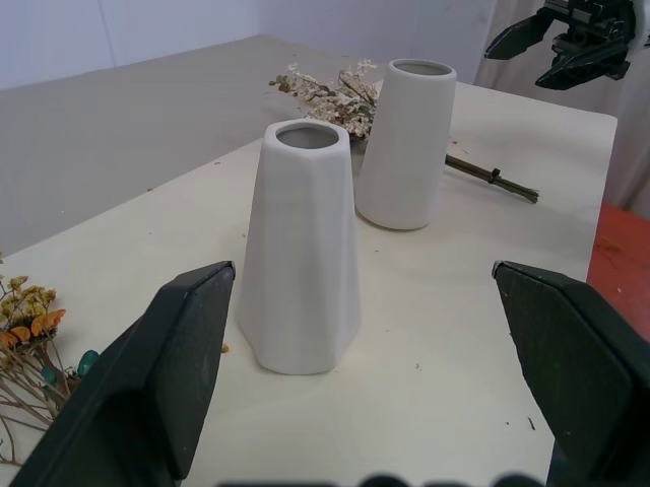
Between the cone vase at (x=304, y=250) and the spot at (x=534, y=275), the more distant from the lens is the cone vase at (x=304, y=250).
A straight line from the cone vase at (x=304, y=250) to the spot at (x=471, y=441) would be 146 millimetres long.
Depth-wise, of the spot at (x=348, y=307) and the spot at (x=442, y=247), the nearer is the spot at (x=348, y=307).
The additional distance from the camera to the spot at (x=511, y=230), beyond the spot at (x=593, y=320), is 316 millimetres.
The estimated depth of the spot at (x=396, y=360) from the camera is 263 millimetres.
